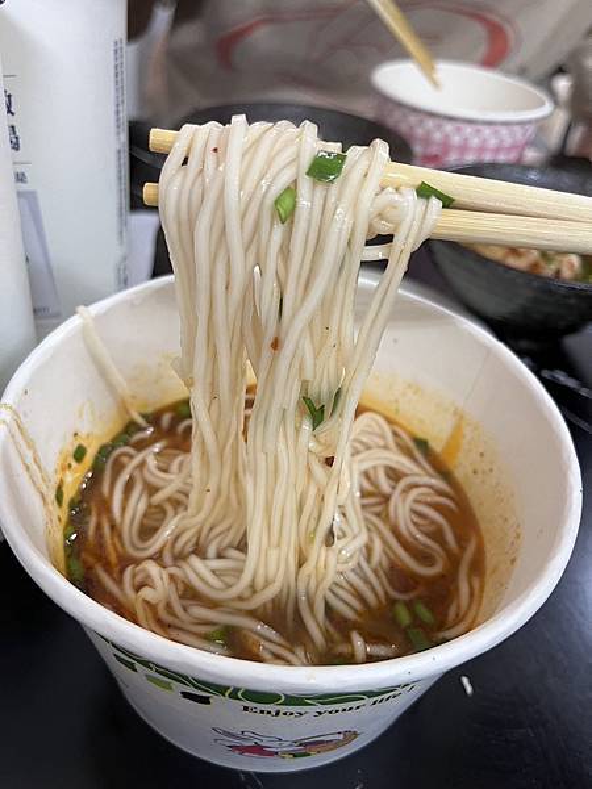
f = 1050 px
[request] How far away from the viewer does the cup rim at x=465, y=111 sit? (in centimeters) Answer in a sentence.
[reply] I'd estimate 78.0cm.
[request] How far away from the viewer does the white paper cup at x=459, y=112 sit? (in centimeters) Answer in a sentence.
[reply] I'd estimate 77.4cm.
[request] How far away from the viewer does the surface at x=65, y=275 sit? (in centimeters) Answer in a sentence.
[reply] I'd estimate 54.4cm.
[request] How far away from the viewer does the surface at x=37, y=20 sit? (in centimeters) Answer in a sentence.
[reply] I'd estimate 45.6cm.
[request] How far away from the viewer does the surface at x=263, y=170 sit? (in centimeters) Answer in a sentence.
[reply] I'd estimate 39.8cm.
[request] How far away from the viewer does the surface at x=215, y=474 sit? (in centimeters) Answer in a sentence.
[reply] I'd estimate 47.8cm.
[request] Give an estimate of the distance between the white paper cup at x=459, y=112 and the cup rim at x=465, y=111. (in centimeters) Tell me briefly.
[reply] Somewhere around 0.8cm.
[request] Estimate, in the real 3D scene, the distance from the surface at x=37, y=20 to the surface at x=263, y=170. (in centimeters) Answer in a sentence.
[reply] It comes to 14.0cm.
